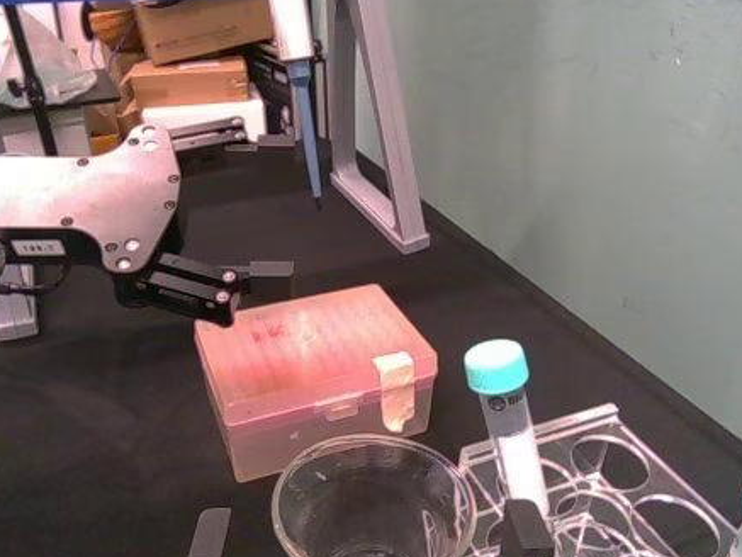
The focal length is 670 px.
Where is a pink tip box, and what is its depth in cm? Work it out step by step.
Pixel: (303, 371)
Opposite edges: (213, 403), (430, 347)
Span in the image = sqrt((430 - 213)**2 + (403 - 347)**2) = 224 px
True span ~ 11.9 cm
Depth = focal length * true span / span in the image = 670 * 11.9 / 224 = 35.6 cm
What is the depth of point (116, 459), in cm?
36.1
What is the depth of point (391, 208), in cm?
59.6
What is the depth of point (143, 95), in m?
1.701
